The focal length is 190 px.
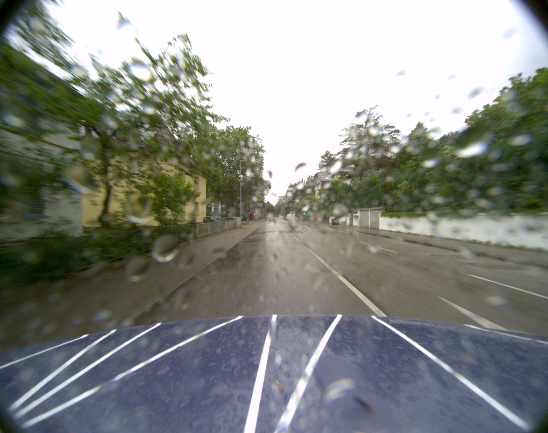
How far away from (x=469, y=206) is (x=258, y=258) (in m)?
12.2

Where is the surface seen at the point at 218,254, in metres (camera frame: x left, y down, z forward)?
(2.46, 1.59, 8.44)

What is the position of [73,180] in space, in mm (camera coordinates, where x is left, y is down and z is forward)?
(5065, -960, 4827)

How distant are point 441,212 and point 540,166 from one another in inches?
187

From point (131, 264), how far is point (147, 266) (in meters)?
0.49

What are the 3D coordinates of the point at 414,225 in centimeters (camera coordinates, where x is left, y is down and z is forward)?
(-1095, 53, 1512)

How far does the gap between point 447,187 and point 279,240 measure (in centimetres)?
1061

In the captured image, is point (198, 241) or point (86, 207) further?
point (198, 241)

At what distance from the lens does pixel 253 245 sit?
430 inches

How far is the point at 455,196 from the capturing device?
38.6 ft

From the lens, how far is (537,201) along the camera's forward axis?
8005mm

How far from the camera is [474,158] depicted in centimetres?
1099

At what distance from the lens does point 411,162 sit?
29.8 metres

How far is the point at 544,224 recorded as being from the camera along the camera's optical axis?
766 cm

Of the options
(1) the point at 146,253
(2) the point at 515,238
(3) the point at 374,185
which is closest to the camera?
(1) the point at 146,253

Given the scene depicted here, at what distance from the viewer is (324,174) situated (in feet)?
236

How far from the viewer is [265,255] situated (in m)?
8.34

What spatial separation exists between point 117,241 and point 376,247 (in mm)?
10249

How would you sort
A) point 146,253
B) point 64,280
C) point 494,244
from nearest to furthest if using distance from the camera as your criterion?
1. point 64,280
2. point 146,253
3. point 494,244

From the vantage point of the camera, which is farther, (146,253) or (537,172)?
(537,172)

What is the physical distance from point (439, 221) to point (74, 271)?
17647mm

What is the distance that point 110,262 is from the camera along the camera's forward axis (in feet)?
18.4
